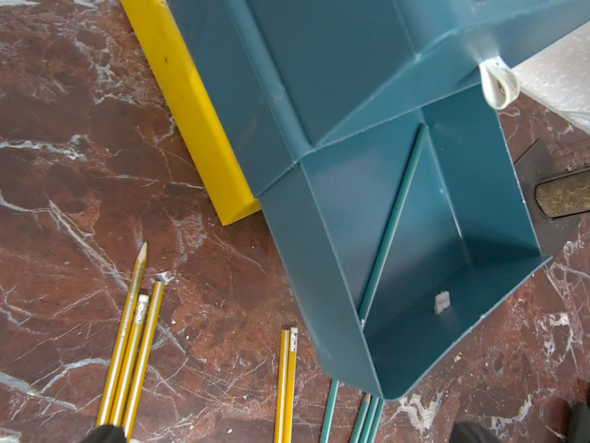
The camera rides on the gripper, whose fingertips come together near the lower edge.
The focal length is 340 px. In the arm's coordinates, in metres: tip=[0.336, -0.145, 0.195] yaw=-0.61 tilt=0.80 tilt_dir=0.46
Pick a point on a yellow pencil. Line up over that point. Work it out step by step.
Yellow pencil: pixel (140, 259)
Where the gripper would land: (179, 371)
Offset right in the image ≈ -0.034 m
Offset up in the image ≈ 0.077 m
Image right, in the arm's axes = (cos(yaw), sin(yaw)) = (cos(-0.61), sin(-0.61)) = (0.820, -0.573)
Image up, in the arm's axes = (-sin(yaw), cos(yaw)) = (0.573, 0.820)
Move = offset right × image right + offset up × image up = -0.034 × (0.820, -0.573) + 0.077 × (0.573, 0.820) = (0.016, 0.083) m
Target = tip + move = (0.336, -0.145) + (0.016, 0.083) = (0.352, -0.062) m
Distance to move = √(0.016² + 0.083²) = 0.085 m
Lined up to begin with (within 0.02 m)? 0.085 ≥ 0.02, so no
